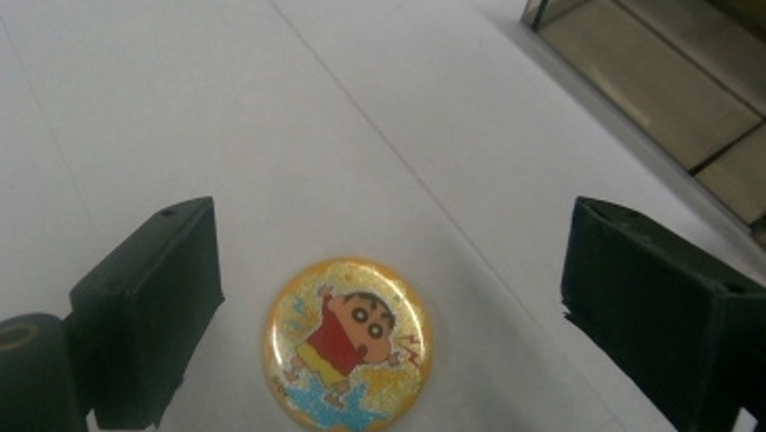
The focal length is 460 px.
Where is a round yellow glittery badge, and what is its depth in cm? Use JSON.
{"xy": [346, 329], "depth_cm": 11.6}
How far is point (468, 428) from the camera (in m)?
0.114
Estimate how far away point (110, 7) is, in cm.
17.8
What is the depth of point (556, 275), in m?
0.130
